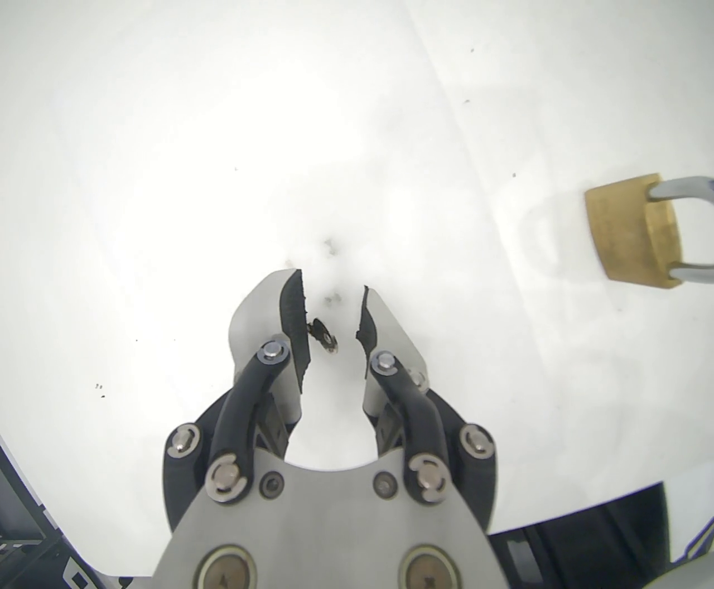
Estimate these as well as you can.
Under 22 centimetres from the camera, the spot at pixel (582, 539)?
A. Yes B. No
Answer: B
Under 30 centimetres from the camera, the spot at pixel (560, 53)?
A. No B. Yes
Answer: B
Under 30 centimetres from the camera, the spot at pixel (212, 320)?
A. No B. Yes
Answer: B
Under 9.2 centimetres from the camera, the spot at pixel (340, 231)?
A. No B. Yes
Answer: A
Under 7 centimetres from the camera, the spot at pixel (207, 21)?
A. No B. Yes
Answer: A
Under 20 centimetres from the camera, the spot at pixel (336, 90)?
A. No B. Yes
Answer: B
